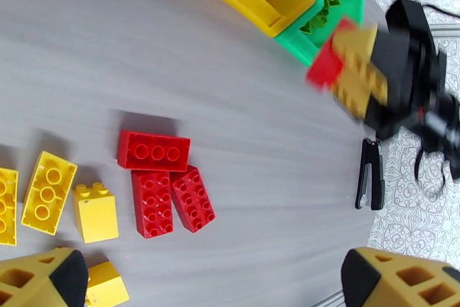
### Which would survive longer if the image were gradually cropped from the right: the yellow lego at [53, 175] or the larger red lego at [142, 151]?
the yellow lego

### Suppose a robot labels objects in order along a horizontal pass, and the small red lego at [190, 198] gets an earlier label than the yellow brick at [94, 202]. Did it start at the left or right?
right

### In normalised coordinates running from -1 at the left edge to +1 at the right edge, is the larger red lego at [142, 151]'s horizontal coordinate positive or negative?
negative

